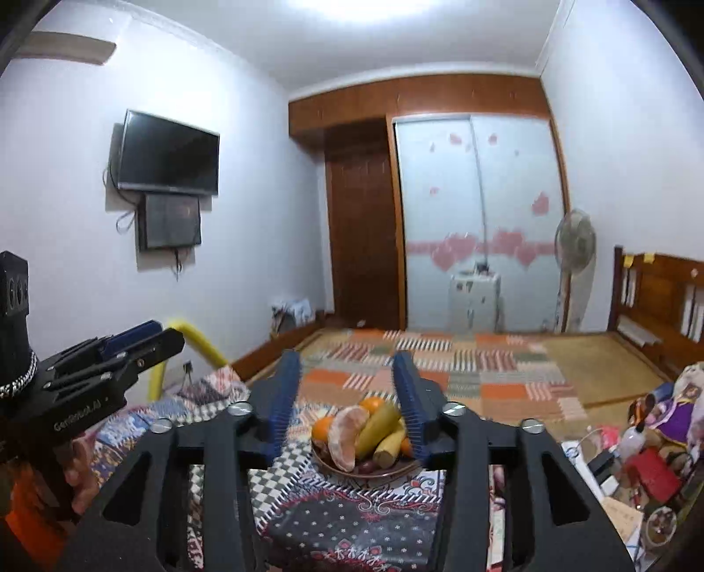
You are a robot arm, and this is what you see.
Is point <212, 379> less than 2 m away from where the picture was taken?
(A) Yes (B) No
(A) Yes
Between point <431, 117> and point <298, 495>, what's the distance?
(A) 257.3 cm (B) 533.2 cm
(A) 257.3 cm
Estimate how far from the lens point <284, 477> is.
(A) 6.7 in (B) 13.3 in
(B) 13.3 in
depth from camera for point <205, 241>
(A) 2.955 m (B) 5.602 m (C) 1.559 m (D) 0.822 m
(C) 1.559 m
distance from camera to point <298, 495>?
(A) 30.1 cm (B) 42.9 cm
(A) 30.1 cm
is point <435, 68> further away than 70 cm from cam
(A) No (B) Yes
(B) Yes
